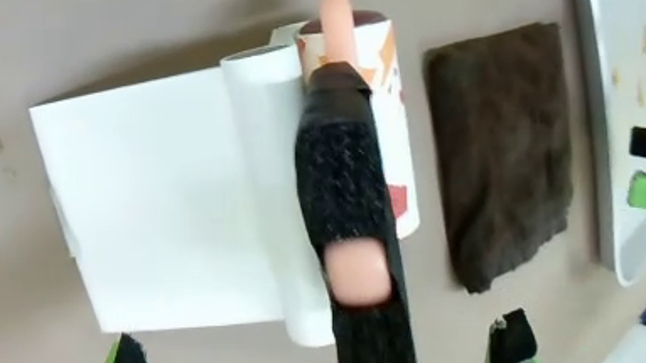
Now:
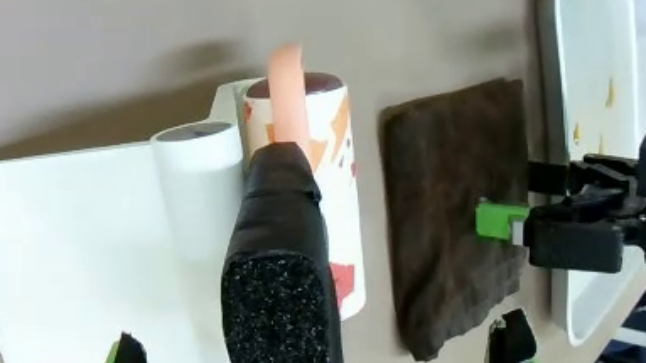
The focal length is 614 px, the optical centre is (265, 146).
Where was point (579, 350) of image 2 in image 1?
[628, 292]
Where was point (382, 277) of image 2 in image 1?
[434, 211]
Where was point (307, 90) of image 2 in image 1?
[355, 23]
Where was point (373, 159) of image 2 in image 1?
[420, 97]
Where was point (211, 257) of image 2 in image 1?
[278, 167]
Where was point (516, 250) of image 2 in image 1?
[563, 188]
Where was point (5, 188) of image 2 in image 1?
[87, 120]
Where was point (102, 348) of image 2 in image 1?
[178, 264]
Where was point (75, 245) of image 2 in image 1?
[153, 167]
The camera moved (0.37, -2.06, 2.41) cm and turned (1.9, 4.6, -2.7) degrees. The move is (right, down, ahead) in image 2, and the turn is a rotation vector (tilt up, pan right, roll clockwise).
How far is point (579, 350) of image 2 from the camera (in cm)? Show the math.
Same point in image 1: (628, 292)
Lens distortion: too large to triangulate
Depth by eye ≈ 60.0 cm
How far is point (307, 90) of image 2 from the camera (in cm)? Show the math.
Same point in image 1: (355, 23)
Lens distortion: small
With the camera's turn undone = (355, 23) rotated by (-1.9, -4.6, 2.7) degrees = (310, 48)
Parallax in y = 48 − 90 = -42 px
Pixels from centre = 48 − 146 = -98 px
Depth = (focal length × move down − pixels from centre × move ahead) / parallax = (614 × (-2.06) − (-98) × 2.41) / (-42) = (-1264.84 − (-236.18)) / (-42) = -1028.66 / (-42) = 24.5 cm
